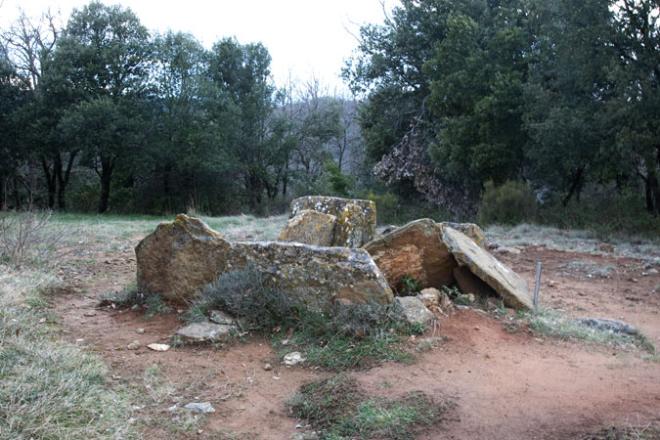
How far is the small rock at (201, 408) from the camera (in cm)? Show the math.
Endpoints: (185, 408), (214, 408)
True span ~ 20.1 cm
Apparent span = 214 - 185 = 29 px
Focal length ~ 500 px
Distance from the camera = focal length * true span / apparent span = 500 * 20.1 / 29 = 346.6 cm
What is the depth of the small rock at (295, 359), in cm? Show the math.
Endpoints: (282, 361), (304, 356)
True span ~ 19.1 cm
Apparent span = sqrt((304 - 282)**2 + (361 - 356)**2) = 23 px
Distance from the camera = focal length * true span / apparent span = 500 * 19.1 / 23 = 415.2 cm
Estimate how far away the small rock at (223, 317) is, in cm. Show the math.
Endpoints: (208, 315), (234, 320)
True span ~ 26.0 cm
Apparent span = sqrt((234 - 208)**2 + (320 - 315)**2) = 26 px
Distance from the camera = focal length * true span / apparent span = 500 * 26.0 / 26 = 500.0 cm
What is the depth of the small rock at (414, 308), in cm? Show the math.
Endpoints: (398, 296), (426, 324)
True span ~ 37.2 cm
Apparent span = sqrt((426 - 398)**2 + (324 - 296)**2) = 40 px
Distance from the camera = focal length * true span / apparent span = 500 * 37.2 / 40 = 465.0 cm
